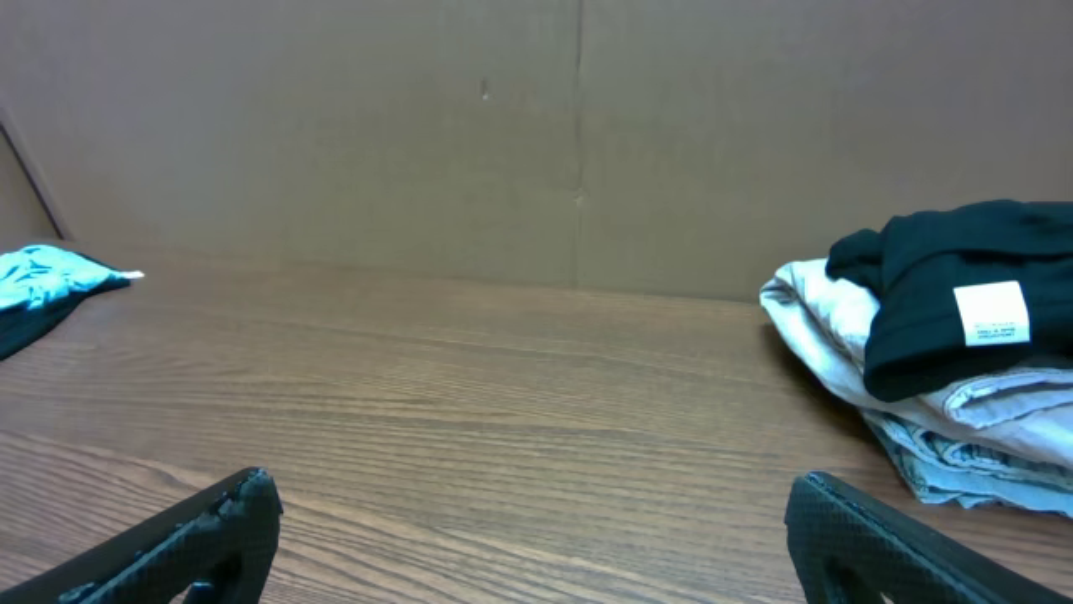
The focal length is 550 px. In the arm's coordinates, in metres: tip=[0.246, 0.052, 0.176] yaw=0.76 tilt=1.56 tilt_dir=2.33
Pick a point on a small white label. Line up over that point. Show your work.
Small white label: pixel (993, 309)
Where the gripper would land: below the image
Gap right in the image ≈ 0.233 m
Gap up in the image ≈ 0.179 m
Image right, in the arm's axes = (cos(yaw), sin(yaw)) = (cos(0.76), sin(0.76)) = (0.725, 0.689)
Image up, in the arm's axes = (-sin(yaw), cos(yaw)) = (-0.689, 0.725)
Move = gap right × image right + gap up × image up = 0.233 × (0.725, 0.689) + 0.179 × (-0.689, 0.725) = (0.046, 0.290) m
Goal = tip + move = (0.246, 0.052) + (0.046, 0.290) = (0.292, 0.342) m
Distance to move = √(0.046² + 0.290²) = 0.294 m
Lined up before the move (within 0.02 m)? 0.294 ≥ 0.02, so no
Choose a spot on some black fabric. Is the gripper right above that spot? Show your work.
Black fabric: pixel (993, 242)
Where the gripper would land: below the image
Gap right in the image ≈ 0.284 m
Gap up in the image ≈ 0.250 m
Image right, in the arm's axes = (cos(yaw), sin(yaw)) = (cos(0.76), sin(0.76)) = (0.725, 0.689)
Image up, in the arm's axes = (-sin(yaw), cos(yaw)) = (-0.689, 0.725)
Move = gap right × image right + gap up × image up = 0.284 × (0.725, 0.689) + 0.250 × (-0.689, 0.725) = (0.034, 0.377) m
Goal = tip + move = (0.246, 0.052) + (0.034, 0.377) = (0.280, 0.429) m
Distance to move = √(0.034² + 0.377²) = 0.379 m
Lined up (within 0.02 m)? 0.379 ≥ 0.02, so no
